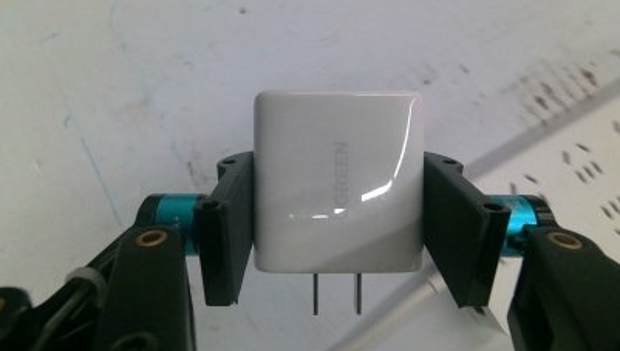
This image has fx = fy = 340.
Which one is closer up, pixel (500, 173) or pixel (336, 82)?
Pixel (500, 173)
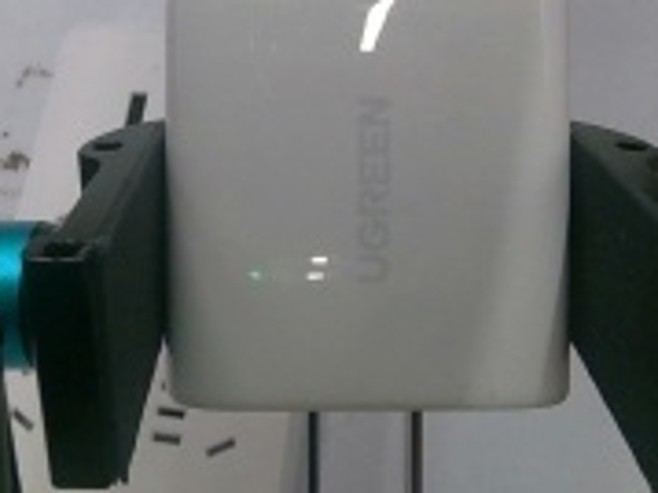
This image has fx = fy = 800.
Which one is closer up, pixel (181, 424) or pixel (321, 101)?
Pixel (321, 101)
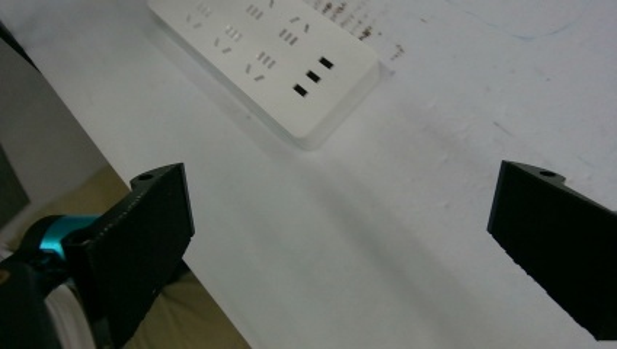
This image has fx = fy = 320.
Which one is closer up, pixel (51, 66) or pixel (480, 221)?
Pixel (480, 221)
